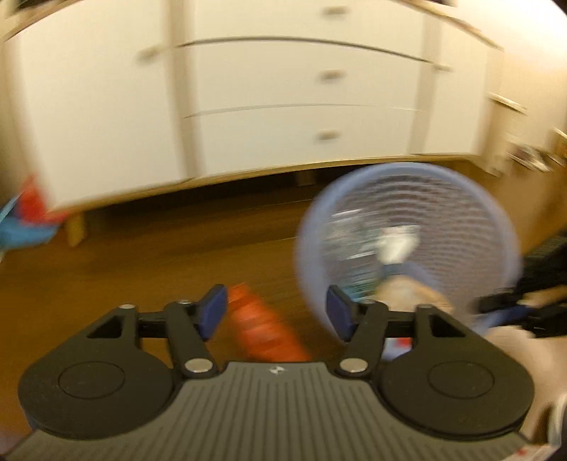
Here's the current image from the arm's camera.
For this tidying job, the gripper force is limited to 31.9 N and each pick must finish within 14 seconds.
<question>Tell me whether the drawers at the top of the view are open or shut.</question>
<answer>The drawers are shut.</answer>
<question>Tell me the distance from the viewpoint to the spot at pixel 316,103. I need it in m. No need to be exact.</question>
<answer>0.54 meters</answer>
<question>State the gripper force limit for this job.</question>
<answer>The gripper force is limited to 31.9 N.</answer>
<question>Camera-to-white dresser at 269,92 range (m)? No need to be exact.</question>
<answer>0.50 meters</answer>
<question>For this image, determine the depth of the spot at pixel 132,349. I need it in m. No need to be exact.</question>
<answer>0.06 meters</answer>
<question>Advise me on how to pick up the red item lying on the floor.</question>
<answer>Lower the gripper with its jaws open on either side of the red item, then close them gently and lift it straight up.</answer>
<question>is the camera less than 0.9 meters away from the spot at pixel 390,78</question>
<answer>yes</answer>
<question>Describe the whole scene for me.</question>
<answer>The view looks over a brown floor towards a white piece of furniture with drawers and doors. A rounded grey-blue mesh container holding several items is on the right, with a red item on the floor near it. Dark gripper jaws fill the bottom of the photo, and much of the picture is blurry.</answer>
